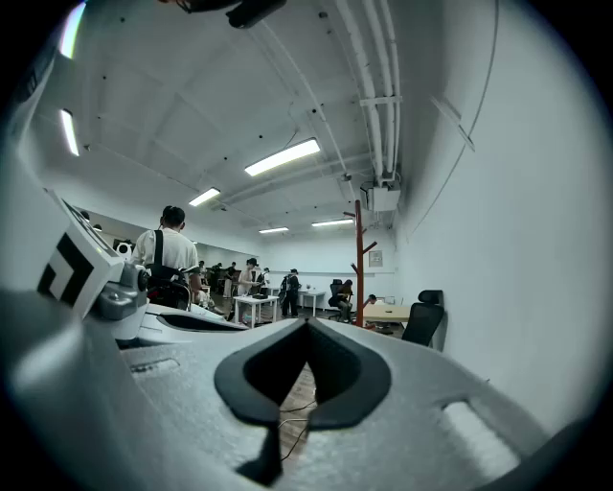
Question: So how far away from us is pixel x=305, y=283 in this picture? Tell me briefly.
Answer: Somewhere near 5.66 meters.

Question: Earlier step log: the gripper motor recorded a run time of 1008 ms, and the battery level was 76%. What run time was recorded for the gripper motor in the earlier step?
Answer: 1008 ms

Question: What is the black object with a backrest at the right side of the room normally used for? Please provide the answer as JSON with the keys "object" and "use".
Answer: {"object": "office chair", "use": "sitting"}

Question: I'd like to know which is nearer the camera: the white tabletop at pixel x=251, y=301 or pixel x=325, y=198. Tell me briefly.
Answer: That's the white tabletop at pixel x=251, y=301.

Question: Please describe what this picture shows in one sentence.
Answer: The picture is a wide-angle view over a gripper with dark jaws into a white-walled room where several people are standing or sitting near tables.

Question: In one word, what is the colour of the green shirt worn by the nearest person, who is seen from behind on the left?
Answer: White

